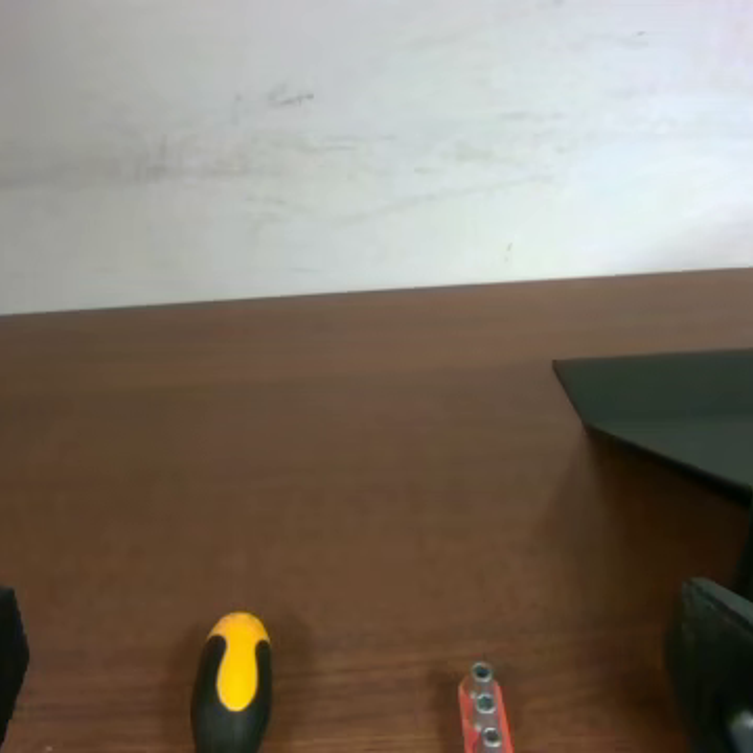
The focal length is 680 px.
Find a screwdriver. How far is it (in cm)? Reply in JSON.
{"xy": [233, 687], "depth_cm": 24.5}
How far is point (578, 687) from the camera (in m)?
0.27
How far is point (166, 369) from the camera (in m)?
0.52
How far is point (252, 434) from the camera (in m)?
0.44
